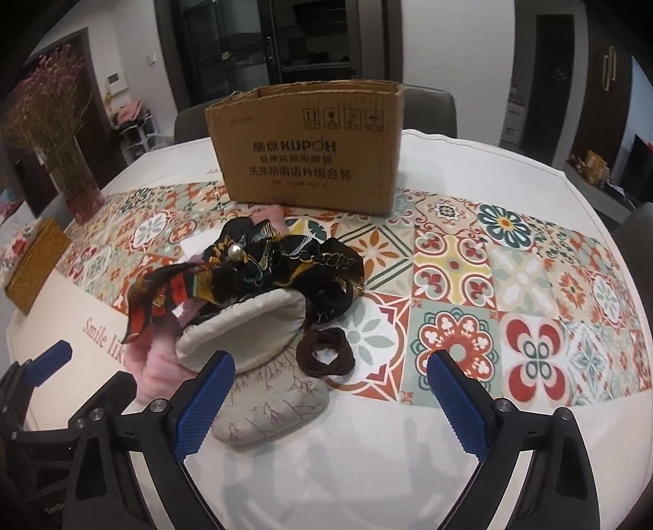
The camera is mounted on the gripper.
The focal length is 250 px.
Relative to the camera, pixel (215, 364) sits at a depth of 97 mm.
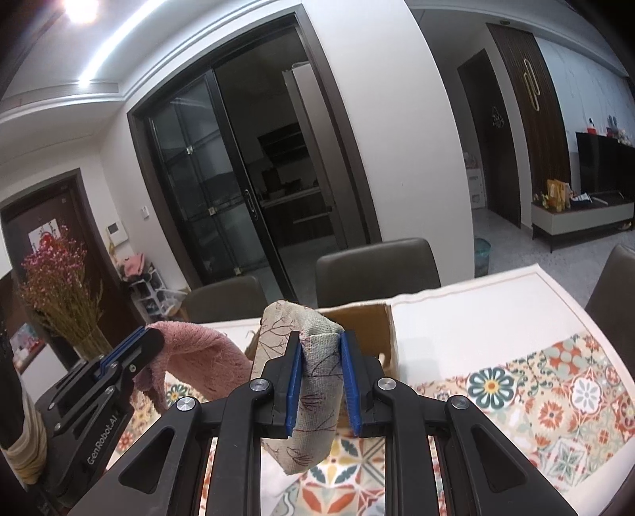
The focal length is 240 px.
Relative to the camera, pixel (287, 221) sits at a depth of 3514 mm.
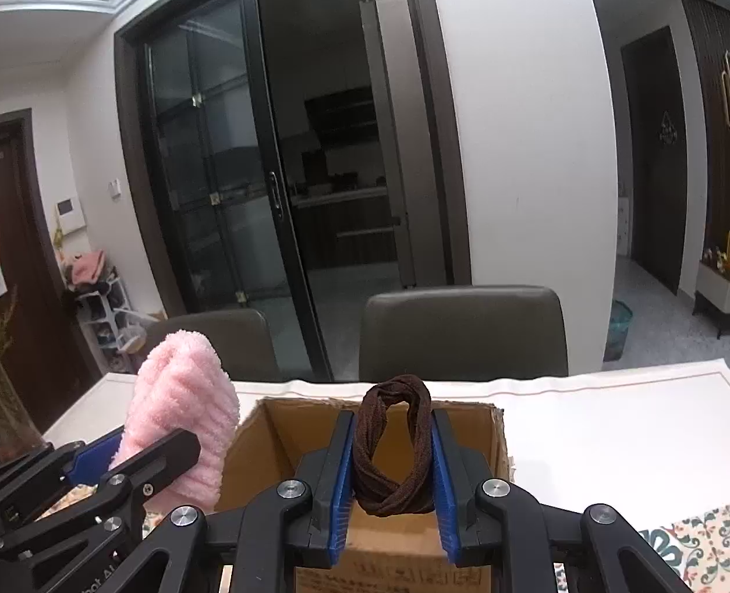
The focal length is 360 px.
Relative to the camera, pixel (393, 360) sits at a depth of 642 mm.
